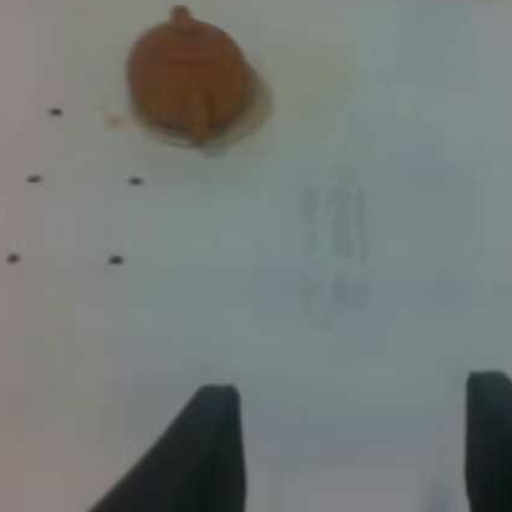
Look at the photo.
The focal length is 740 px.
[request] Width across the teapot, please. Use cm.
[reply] 9.0 cm
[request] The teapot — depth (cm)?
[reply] 52.9 cm
